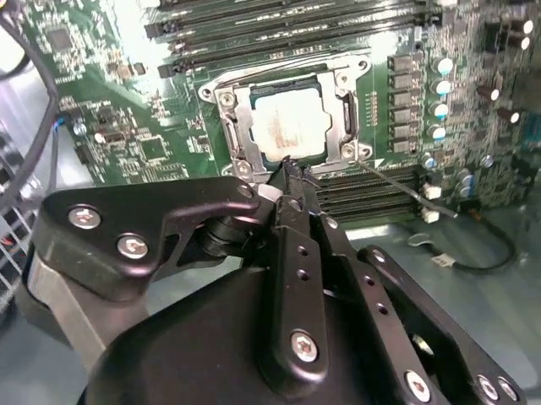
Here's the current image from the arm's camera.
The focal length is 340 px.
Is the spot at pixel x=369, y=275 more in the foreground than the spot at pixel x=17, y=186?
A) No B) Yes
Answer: B
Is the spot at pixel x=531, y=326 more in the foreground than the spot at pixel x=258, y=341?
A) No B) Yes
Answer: A
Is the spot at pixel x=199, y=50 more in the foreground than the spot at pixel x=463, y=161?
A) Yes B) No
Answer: A
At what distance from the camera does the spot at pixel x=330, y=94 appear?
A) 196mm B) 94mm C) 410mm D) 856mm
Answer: A
